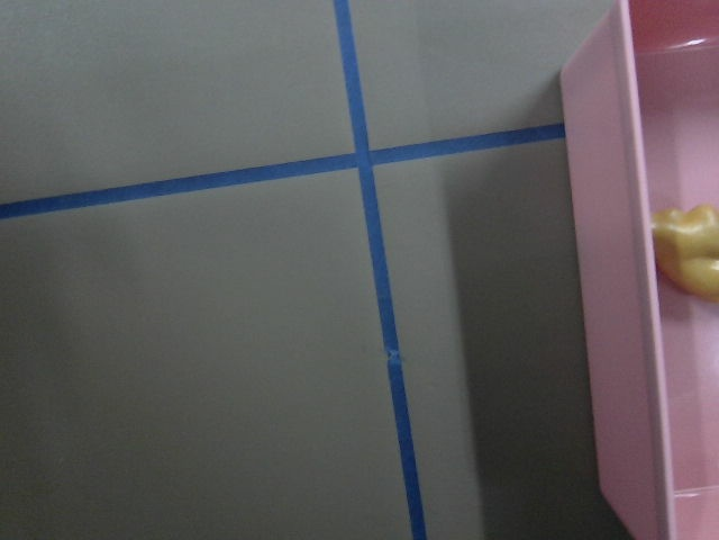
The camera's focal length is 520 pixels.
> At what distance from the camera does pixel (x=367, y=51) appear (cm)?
34.1cm
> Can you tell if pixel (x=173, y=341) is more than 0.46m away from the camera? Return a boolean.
False
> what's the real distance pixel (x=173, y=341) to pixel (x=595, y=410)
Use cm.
28.7cm
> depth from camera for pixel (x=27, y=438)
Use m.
0.357m
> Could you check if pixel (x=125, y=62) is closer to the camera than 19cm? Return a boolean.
False
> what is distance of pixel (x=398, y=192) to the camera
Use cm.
34.7cm
